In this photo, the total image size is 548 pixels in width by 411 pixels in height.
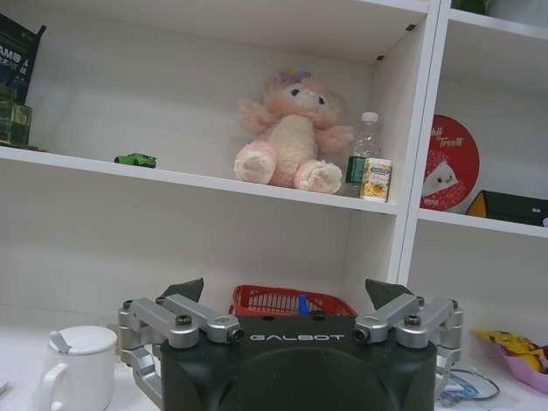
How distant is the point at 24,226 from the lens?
2.480 ft

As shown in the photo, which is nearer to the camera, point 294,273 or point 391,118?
point 391,118

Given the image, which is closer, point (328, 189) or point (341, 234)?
point (328, 189)

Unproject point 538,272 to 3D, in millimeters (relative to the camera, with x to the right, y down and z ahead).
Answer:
(681, 173, 885)

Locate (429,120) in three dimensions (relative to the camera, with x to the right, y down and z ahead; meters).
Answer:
(0.267, -0.146, 0.590)

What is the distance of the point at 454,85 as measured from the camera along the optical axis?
2.747 feet

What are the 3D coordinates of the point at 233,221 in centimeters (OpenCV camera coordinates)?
(-9.4, 3.8, 80.0)

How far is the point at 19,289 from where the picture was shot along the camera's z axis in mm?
759

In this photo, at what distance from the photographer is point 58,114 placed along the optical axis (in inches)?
29.73

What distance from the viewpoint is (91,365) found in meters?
0.44

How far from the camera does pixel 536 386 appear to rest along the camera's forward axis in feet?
2.40

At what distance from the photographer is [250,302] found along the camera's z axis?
79.3 cm

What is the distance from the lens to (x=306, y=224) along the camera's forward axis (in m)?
0.82

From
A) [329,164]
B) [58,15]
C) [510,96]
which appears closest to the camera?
[329,164]

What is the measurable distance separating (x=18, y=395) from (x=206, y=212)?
454mm

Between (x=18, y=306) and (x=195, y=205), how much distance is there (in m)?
0.46

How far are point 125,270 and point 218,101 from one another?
446 mm

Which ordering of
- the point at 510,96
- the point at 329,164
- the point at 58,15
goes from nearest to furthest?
the point at 329,164 < the point at 58,15 < the point at 510,96

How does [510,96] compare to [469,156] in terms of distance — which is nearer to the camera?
[469,156]

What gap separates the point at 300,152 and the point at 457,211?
0.44 m

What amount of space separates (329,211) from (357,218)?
7.2 centimetres

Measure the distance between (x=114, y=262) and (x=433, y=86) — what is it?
2.452ft

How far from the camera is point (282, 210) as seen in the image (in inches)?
31.90
